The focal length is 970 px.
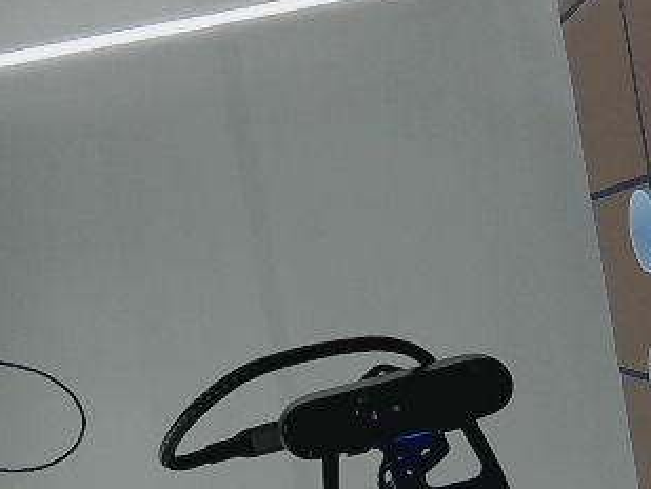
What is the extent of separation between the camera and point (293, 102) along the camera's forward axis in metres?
2.266

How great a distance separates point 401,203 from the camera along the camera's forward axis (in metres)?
2.260

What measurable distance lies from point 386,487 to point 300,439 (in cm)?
4.0

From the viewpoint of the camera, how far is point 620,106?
3.830 ft

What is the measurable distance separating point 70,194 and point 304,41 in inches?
25.51

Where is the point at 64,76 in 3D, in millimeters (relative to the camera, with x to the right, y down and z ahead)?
(-605, -386, 2281)

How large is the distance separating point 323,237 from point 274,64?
1.343 ft

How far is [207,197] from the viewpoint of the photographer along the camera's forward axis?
89.47 inches

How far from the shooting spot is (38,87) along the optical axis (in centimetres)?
228.4

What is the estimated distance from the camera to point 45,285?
2.286 meters

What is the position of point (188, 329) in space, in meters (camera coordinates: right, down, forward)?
(-0.322, 0.201, 2.274)

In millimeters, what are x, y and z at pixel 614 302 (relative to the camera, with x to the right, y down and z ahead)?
(390, 79, 1322)

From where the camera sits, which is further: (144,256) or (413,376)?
(144,256)

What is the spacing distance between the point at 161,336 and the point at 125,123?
501 mm

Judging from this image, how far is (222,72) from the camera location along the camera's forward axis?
2.270m

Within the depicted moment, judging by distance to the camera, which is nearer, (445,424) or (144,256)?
(445,424)

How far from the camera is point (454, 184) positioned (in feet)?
7.403

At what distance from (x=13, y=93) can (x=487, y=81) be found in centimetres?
109.3

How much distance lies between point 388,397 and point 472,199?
6.246 feet

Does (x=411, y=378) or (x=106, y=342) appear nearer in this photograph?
(x=411, y=378)

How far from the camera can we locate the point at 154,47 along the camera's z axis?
2.273 meters
